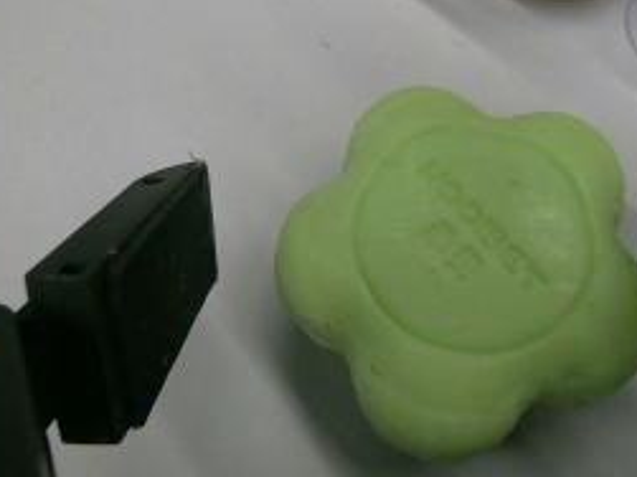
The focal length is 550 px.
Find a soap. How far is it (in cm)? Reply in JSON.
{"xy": [465, 265], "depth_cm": 8.5}
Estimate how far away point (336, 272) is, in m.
0.087
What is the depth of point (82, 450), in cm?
10.8
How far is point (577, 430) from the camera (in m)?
0.108
